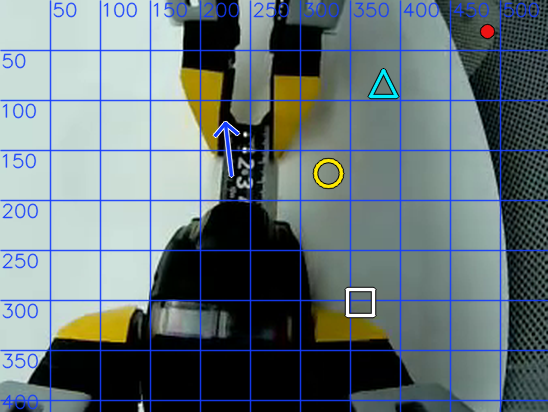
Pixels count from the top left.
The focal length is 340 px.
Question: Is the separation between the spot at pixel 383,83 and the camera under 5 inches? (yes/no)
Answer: no

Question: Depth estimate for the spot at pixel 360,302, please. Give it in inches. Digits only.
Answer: 6.7

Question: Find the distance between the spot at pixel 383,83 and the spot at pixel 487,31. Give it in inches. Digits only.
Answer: 5.0

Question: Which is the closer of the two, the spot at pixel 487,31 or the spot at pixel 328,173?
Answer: spot at pixel 328,173

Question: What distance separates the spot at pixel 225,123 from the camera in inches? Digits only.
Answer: 6.8

